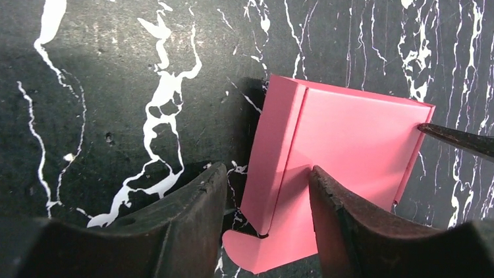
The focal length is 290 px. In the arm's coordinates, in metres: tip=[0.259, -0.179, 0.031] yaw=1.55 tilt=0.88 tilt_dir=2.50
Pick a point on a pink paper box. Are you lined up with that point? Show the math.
Pink paper box: pixel (342, 129)
Spot straight below the gripper: (266, 169)
Offset right in the image: about 0.037 m
Offset up in the image: about 0.020 m
Image right, in the arm's axes = (cos(yaw), sin(yaw)) = (cos(1.55), sin(1.55)) = (0.021, 1.000)
Image up, in the arm's axes = (-sin(yaw), cos(yaw)) = (-1.000, 0.021)
Move = offset right * image right + offset up * image up = 0.037 * (0.021, 1.000) + 0.020 * (-1.000, 0.021) = (-0.019, 0.037) m
Goal = tip + move = (0.259, -0.179) + (-0.019, 0.037) = (0.240, -0.142) m
Length of the move = sqrt((-0.019)^2 + 0.037^2) = 0.042 m
Lined up (within 0.02 m)? 0.042 >= 0.02, so no
